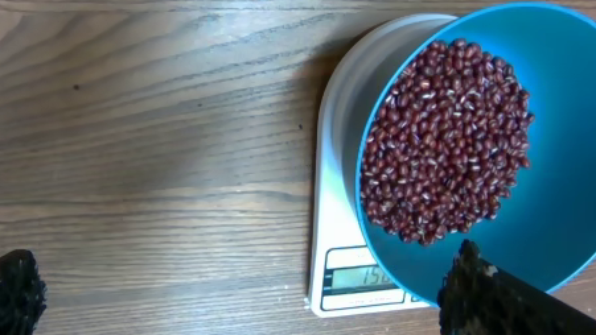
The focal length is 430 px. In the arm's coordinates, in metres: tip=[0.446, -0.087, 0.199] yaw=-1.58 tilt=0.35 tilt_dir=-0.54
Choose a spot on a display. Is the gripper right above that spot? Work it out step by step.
Display: pixel (364, 276)
Going straight down, the gripper lands at: (194, 126)
Gap right in the picture ≈ 0.123 m
Gap up in the picture ≈ -0.113 m
Picture right, in the arm's axes = (cos(yaw), sin(yaw)) = (cos(-1.58), sin(-1.58)) = (-0.009, -1.000)
Picture up, in the arm's axes = (-sin(yaw), cos(yaw)) = (1.000, -0.009)
Move = gap right · picture right + gap up · picture up = 0.123 · (-0.009, -1.000) + (-0.113) · (1.000, -0.009) = (-0.114, -0.122) m
New position = tip + move = (0.446, -0.087) + (-0.114, -0.122) = (0.332, -0.209) m
Length of the move = √((-0.114)² + (-0.122)²) = 0.167 m
Lined up (within 0.02 m)? 0.167 ≥ 0.02, so no
